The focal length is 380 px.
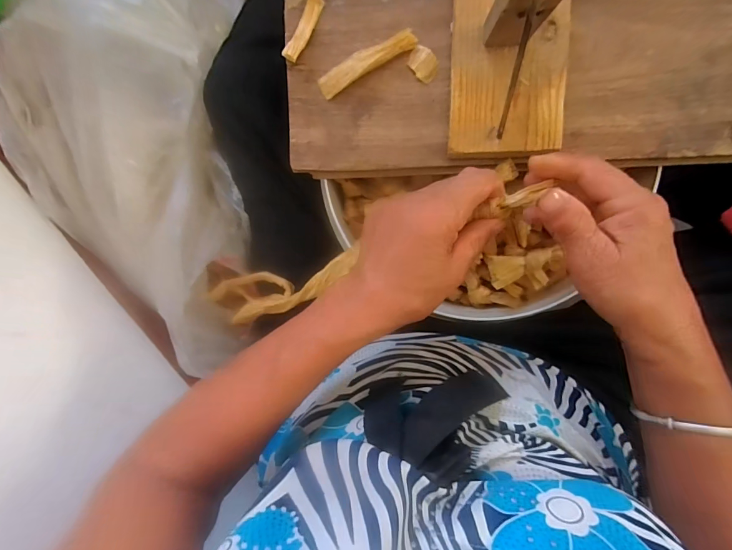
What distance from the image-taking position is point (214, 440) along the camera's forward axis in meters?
0.250

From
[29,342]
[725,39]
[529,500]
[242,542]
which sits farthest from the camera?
[29,342]

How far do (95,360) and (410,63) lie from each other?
17.64 inches

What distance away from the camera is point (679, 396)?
231mm

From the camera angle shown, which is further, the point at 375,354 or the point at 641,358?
the point at 375,354

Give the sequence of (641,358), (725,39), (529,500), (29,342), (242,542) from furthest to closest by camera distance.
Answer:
(29,342)
(725,39)
(641,358)
(529,500)
(242,542)

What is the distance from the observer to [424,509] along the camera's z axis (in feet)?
0.642

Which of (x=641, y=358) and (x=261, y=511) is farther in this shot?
(x=641, y=358)

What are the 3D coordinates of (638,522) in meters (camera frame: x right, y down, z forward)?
(0.139, 0.127, 0.197)

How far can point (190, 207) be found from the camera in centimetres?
35.8

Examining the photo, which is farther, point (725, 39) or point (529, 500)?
point (725, 39)

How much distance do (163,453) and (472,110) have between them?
333 mm

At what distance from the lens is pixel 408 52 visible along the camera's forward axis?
330 millimetres

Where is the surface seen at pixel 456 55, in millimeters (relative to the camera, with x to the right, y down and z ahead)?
(74, -178, 312)

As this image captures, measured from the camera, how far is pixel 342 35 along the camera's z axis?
0.340 m

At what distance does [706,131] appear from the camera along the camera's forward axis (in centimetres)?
31.2

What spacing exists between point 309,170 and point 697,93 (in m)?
0.326

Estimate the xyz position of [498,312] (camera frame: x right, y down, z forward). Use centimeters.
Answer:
(13.0, 3.6, 37.6)

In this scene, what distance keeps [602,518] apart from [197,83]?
468 mm

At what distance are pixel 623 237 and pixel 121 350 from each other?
0.513 meters

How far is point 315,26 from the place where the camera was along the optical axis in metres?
0.338

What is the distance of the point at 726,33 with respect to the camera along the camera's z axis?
0.299 metres

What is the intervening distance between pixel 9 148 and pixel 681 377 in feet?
2.380
